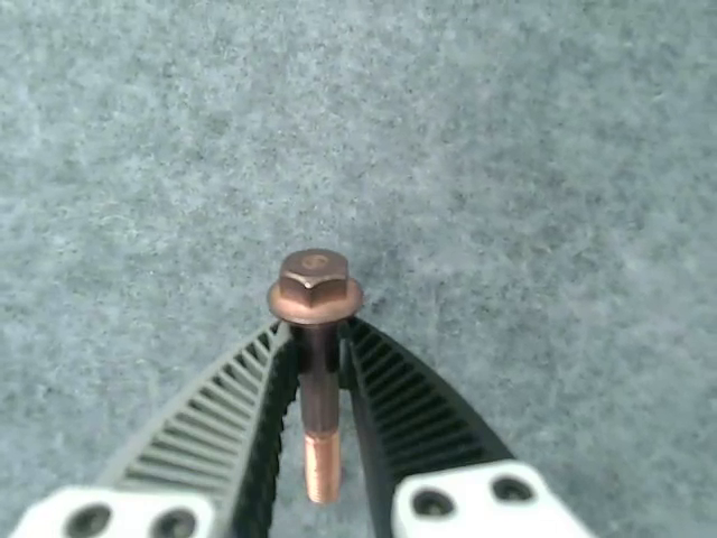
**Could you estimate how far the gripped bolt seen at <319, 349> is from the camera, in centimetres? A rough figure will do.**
12 cm

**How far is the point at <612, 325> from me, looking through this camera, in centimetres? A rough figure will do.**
16 cm

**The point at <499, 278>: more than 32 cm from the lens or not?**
No

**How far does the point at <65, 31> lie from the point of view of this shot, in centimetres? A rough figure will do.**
17 cm

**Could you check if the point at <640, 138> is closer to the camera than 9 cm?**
No

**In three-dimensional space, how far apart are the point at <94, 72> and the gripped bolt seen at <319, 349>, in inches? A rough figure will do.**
5 in

